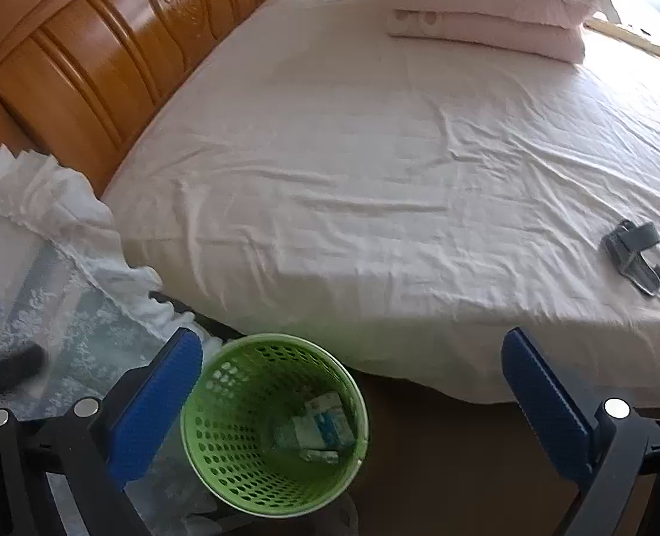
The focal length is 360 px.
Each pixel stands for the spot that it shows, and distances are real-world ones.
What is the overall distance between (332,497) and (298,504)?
59 mm

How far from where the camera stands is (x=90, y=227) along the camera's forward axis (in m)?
0.339

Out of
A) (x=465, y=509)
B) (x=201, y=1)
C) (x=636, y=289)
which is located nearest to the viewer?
(x=636, y=289)

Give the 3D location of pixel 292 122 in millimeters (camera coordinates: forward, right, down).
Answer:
(784, -90, -330)

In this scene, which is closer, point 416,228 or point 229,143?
point 416,228

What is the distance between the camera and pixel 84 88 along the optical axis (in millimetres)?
641

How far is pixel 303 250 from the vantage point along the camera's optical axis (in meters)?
0.611

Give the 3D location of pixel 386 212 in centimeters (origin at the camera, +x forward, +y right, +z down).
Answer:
(63.1, 9.9, -9.7)

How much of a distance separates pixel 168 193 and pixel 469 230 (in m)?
0.609

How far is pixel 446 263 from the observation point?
56.0 cm

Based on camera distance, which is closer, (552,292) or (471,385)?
(552,292)

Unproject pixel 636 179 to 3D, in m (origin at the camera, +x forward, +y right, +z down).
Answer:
(0.589, 0.691, -0.180)

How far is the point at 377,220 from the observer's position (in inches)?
24.62

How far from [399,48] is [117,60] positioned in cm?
78.7

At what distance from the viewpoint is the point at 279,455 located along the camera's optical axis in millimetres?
636

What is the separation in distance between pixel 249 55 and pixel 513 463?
4.602ft

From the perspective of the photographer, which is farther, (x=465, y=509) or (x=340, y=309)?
(x=465, y=509)

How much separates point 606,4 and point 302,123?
0.937m

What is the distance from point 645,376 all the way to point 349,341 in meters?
0.560

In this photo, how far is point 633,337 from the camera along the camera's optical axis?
44.6 centimetres

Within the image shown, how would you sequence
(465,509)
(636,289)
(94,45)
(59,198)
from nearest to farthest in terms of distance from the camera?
(59,198) < (636,289) < (94,45) < (465,509)

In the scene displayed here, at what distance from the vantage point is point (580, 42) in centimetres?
74.5

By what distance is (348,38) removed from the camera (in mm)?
958
